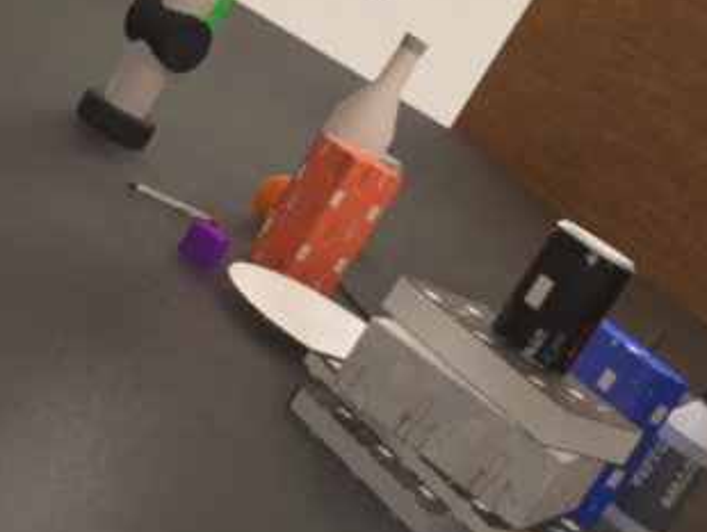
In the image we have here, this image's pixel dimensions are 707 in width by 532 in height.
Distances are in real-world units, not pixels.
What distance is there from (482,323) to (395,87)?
20.05 inches

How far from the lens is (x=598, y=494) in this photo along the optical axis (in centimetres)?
126.7

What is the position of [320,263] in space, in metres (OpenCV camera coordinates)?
(-0.036, -0.003, 1.487)

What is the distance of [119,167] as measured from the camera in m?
1.523

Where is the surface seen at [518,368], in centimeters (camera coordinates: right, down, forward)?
(12.7, 7.9, 102.7)

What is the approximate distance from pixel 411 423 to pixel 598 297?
17.8 centimetres

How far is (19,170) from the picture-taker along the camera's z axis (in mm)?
1266

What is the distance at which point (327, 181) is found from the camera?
1448 millimetres

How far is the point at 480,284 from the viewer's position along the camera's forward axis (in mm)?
2337

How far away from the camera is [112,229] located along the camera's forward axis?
4.152 feet

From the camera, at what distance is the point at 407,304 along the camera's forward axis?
109.9 cm

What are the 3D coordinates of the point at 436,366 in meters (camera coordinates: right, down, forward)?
(0.064, 0.077, 1.035)

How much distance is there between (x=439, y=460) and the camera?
3.374 feet

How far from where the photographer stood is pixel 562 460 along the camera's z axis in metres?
0.990
